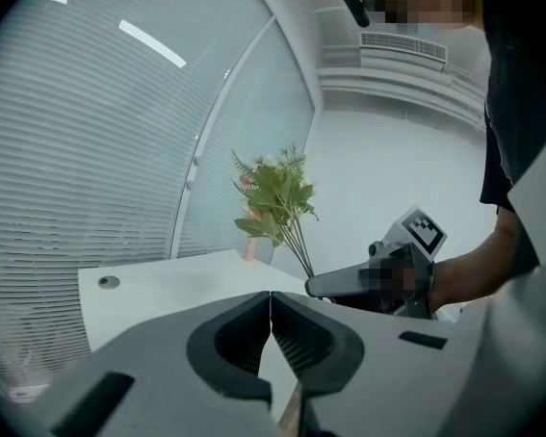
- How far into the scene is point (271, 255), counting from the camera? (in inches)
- around 60.3 in
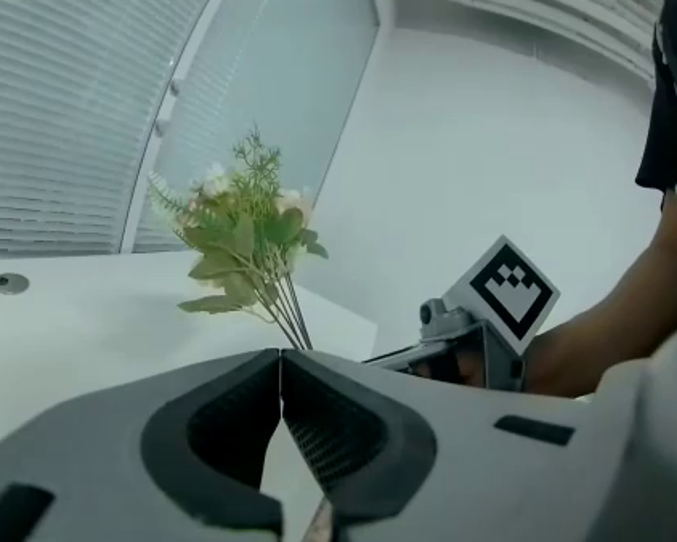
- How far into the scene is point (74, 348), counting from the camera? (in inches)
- around 7.8 in
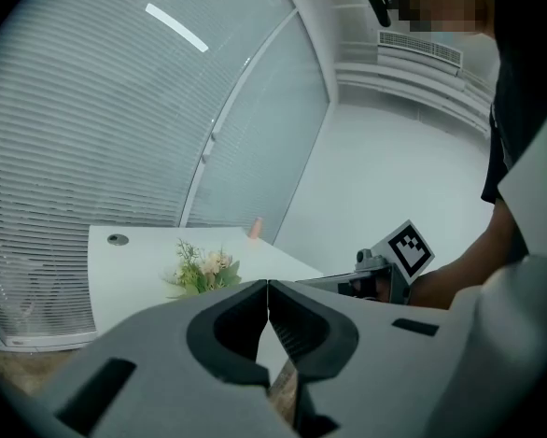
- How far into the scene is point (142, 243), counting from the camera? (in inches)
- around 13.7 in
